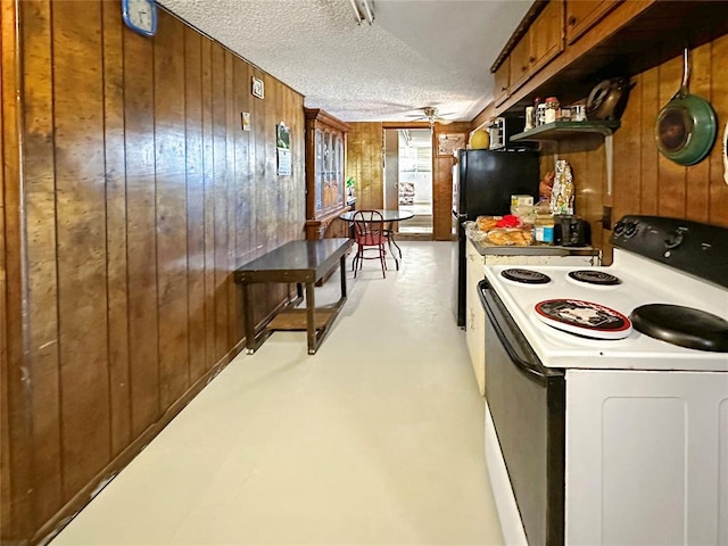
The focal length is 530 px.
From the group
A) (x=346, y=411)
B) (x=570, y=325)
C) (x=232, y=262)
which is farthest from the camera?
(x=232, y=262)

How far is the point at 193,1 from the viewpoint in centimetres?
260

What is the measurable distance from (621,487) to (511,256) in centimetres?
175

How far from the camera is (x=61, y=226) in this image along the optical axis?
1.88 metres

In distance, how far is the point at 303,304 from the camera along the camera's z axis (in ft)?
17.6

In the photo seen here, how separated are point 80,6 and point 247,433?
76.6 inches

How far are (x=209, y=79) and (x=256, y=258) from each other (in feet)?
4.75

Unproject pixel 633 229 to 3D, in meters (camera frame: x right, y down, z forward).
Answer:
(1.00, -0.16, 1.97)

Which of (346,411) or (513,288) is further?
(346,411)

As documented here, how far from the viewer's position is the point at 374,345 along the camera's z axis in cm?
396

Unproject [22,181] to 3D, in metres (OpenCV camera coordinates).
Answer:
(-1.09, -0.29, 1.69)

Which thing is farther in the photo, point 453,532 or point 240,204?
point 240,204

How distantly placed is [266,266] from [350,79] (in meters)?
2.04

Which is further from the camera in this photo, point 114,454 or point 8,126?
point 114,454

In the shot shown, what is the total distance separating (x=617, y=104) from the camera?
224 cm

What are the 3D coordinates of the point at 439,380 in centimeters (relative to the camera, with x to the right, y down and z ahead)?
(46, 66, 325)

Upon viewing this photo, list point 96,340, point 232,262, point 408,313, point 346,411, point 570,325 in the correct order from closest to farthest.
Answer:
point 570,325 → point 96,340 → point 346,411 → point 232,262 → point 408,313

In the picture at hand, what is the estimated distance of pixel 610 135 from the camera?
245 centimetres

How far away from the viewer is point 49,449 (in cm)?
186

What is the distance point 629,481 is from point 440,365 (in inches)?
93.2

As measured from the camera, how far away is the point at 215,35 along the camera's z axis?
3207 mm

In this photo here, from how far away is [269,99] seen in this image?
4.49 meters

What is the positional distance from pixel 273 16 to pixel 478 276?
184 centimetres
